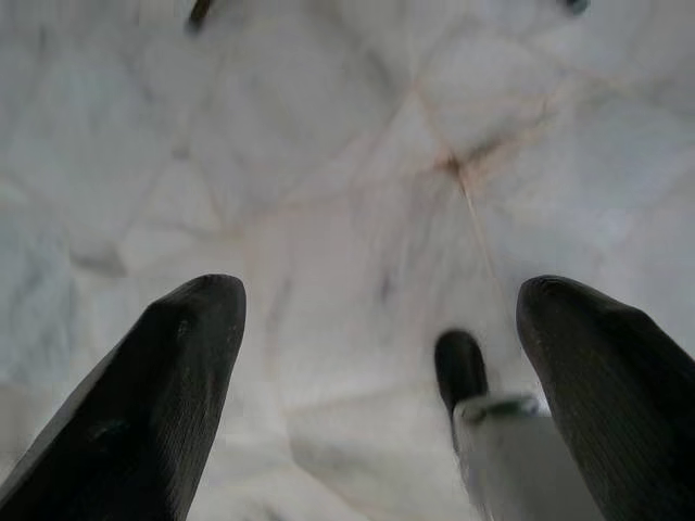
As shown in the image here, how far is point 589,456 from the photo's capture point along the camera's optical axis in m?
0.073

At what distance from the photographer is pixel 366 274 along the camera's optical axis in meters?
0.696

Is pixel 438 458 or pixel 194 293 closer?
pixel 194 293

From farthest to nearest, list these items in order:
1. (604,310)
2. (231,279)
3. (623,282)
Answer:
(623,282) → (231,279) → (604,310)

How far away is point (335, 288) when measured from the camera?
0.703 meters

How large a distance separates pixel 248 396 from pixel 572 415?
0.700m

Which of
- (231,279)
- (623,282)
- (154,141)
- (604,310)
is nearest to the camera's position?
(604,310)

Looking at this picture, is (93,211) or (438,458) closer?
(438,458)

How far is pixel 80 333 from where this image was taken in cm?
82.7

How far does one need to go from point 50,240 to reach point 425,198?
0.724m

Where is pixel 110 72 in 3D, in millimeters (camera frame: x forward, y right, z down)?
(853, -474, -371)

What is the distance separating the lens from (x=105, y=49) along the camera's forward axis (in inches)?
33.74

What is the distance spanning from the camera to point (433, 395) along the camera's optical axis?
26.05 inches

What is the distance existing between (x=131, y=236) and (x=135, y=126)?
213mm

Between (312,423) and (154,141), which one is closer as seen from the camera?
(312,423)

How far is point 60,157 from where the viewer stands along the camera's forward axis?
85.9cm

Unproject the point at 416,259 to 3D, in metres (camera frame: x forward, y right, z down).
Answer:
(0.683, 0.100, -0.002)

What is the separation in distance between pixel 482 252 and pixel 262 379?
40.3 centimetres

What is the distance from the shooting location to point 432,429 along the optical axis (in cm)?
65.8

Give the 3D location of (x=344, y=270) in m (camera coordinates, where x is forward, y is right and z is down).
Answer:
(0.703, -0.012, 0.015)

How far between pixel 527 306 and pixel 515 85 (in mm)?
684

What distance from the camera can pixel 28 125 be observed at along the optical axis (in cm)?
87.2

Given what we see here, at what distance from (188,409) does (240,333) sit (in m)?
0.032
